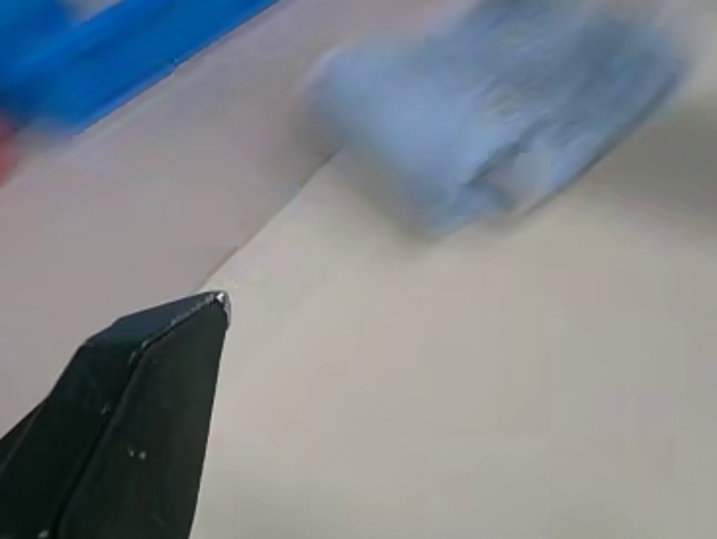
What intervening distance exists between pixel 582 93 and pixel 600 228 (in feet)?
0.311

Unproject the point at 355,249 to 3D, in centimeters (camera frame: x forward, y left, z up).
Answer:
(33.5, 0.1, 0.8)

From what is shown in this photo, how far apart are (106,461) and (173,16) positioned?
46.8cm

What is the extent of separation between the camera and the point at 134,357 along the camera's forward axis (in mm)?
76

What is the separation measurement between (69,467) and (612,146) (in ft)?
1.041

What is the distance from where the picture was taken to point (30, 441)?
67mm

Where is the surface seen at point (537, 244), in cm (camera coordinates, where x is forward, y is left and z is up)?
(31.0, -7.3, 1.0)

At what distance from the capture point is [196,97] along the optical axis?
471 mm

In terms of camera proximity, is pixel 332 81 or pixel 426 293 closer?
pixel 426 293

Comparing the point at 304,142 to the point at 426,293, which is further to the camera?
the point at 304,142

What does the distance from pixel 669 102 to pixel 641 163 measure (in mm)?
46

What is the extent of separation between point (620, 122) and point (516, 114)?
0.049 meters

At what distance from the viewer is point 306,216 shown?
35.9 cm

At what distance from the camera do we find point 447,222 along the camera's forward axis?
0.331m

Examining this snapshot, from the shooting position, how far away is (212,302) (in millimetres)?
98

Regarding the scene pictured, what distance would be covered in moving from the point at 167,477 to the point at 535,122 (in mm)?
315

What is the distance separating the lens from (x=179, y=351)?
85mm

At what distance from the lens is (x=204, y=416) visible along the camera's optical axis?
9.3cm

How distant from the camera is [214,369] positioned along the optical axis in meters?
0.099

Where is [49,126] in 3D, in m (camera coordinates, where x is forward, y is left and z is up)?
(0.488, 0.188, 0.088)
